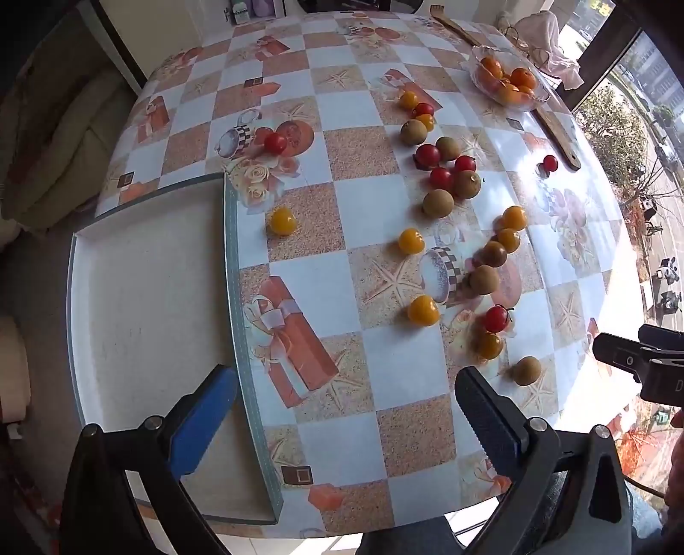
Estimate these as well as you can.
<question>Report the depth value at the point at (257,189). Measure in centimeters. Round it. Digits only.</question>
<answer>22</answer>
<question>State how much farther from the camera the point at (251,136) is than the point at (510,378). Measure in centimeters. Round it. Digits only.</question>
<answer>4</answer>
<question>What distance separates the point at (271,275) from the camera, in centimeters? Round it. Digits only.</question>
<answer>21</answer>
<question>The point at (364,72) and the point at (499,349): which one is nearer to the camera?</question>
<answer>point at (499,349)</answer>
